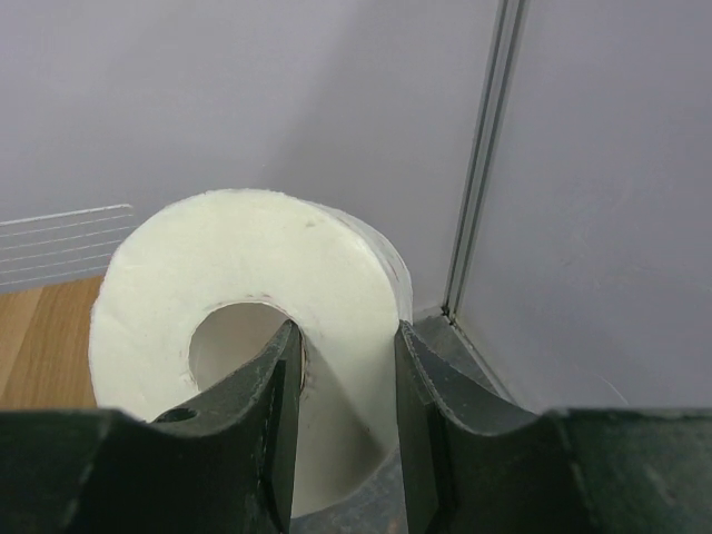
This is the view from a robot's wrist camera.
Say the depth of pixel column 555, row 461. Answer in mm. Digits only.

38

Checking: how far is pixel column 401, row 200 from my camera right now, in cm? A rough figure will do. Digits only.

73

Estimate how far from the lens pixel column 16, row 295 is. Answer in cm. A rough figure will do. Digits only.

39

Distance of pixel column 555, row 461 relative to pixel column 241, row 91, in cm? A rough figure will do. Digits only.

57

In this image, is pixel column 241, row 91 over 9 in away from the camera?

yes

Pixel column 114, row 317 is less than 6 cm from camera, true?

no

